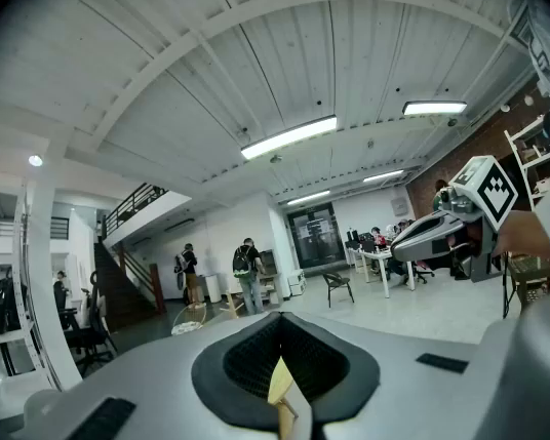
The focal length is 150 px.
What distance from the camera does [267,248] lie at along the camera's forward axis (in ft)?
12.087

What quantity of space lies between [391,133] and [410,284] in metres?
2.680

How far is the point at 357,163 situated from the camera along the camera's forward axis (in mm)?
3591

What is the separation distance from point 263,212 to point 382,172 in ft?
11.702

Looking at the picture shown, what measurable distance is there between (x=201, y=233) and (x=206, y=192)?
1.753 metres

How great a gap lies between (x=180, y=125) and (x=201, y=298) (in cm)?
385.2

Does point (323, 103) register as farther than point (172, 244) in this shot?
No

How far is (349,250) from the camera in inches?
182.56

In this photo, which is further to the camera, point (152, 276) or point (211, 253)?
point (211, 253)

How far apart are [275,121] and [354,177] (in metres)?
3.076

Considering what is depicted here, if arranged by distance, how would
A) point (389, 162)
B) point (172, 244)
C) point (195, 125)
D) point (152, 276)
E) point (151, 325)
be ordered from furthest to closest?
point (172, 244)
point (389, 162)
point (152, 276)
point (151, 325)
point (195, 125)

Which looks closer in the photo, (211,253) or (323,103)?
(323,103)

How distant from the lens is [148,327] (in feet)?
6.398

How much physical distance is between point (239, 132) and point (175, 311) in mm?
3916

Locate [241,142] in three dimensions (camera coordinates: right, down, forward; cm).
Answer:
(-49.2, -116.2, 217.6)

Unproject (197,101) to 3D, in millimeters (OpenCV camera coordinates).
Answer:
(-810, -1272, 1345)

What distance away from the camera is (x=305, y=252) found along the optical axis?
5058 millimetres

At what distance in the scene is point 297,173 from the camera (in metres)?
3.603

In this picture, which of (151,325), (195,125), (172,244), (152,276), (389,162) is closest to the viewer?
(195,125)

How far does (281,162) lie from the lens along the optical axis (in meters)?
2.991

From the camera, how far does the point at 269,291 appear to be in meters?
3.157

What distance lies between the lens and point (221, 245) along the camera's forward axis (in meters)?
4.004

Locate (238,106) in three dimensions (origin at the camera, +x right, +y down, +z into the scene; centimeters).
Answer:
(-41.9, -132.3, 157.8)
